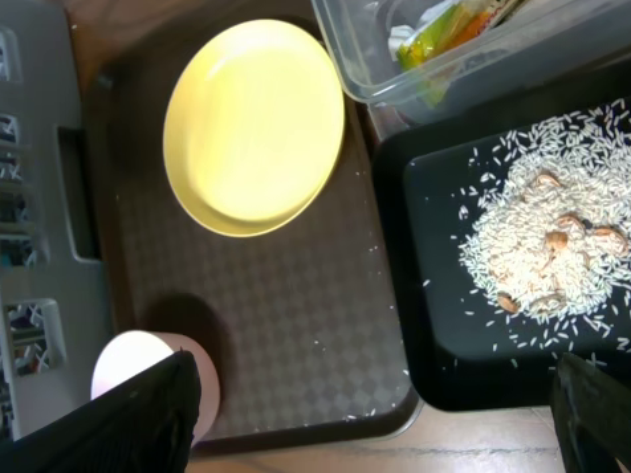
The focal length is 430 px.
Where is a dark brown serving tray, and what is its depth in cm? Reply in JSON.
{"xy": [277, 296], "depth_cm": 36.6}
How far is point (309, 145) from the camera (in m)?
0.36
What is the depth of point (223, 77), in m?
0.39
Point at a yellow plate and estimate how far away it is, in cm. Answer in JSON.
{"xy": [255, 121], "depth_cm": 38.0}
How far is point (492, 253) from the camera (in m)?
0.30
